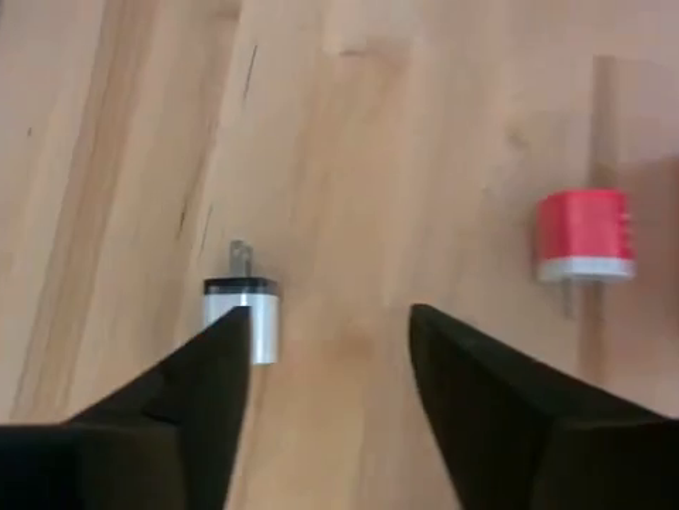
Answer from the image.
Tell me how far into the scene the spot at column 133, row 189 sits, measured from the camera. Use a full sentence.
The spot at column 133, row 189 appears at a camera distance of 8.6 inches.
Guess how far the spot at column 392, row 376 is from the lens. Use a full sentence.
The distance between the lens and the spot at column 392, row 376 is 8.1 inches.
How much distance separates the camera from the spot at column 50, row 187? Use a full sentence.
The estimated depth of the spot at column 50, row 187 from the camera is 8.6 inches.
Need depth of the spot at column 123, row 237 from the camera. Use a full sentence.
Looking through the camera, the spot at column 123, row 237 is about 8.5 inches away.
